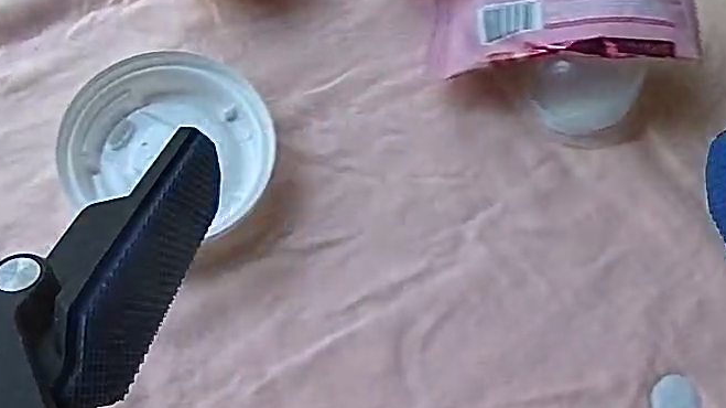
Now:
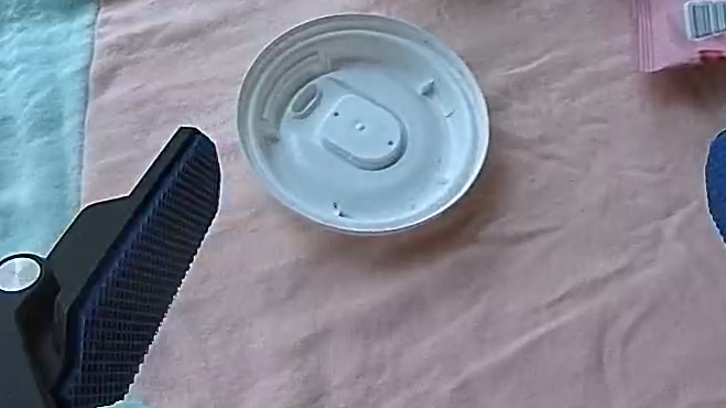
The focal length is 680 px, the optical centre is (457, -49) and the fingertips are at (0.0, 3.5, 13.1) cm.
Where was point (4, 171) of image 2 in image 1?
out of view
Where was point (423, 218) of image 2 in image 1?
[213, 233]
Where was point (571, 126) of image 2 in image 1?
[367, 138]
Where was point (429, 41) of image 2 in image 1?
[224, 70]
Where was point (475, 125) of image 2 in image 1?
[266, 145]
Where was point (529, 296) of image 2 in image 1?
[326, 302]
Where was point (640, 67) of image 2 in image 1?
[435, 76]
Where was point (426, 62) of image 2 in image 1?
[225, 90]
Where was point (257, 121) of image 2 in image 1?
[76, 155]
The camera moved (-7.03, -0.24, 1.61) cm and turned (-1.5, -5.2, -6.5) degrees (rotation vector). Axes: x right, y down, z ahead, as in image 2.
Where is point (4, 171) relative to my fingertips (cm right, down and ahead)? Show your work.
In image 1: out of view, so can't triangulate
Estimated depth ≈ 21.5 cm
Right of the camera ≈ -17.9 cm
Down from the camera ≈ 8.7 cm
Offset = (right, down, depth) - fingertips = (-17.9, 8.7, 21.5) - (0.0, 3.5, 13.1) = (-17.9, 5.2, 8.4) cm
Would the fingertips close on that exact spot? no
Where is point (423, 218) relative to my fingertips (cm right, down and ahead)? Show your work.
In image 1: (213, 233)
Lens distortion: too large to triangulate
Estimated depth ≈ 22.4 cm
Right of the camera ≈ -1.2 cm
Down from the camera ≈ 9.3 cm
Offset = (right, down, depth) - fingertips = (-1.2, 9.3, 22.4) - (0.0, 3.5, 13.1) = (-1.2, 5.8, 9.3) cm
Would the fingertips close on that exact spot? no
